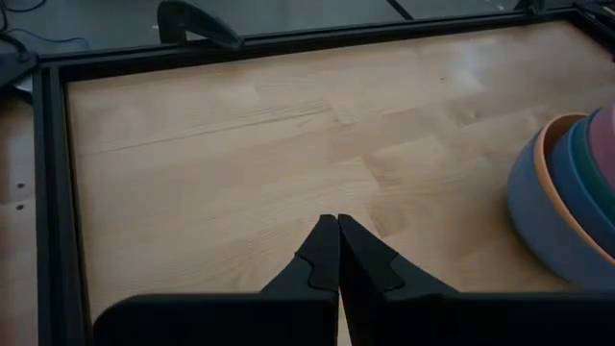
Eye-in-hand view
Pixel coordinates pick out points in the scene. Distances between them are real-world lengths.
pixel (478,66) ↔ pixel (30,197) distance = 21.8 in
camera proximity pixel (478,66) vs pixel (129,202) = Pixel (129,202)
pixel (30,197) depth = 9.6 in
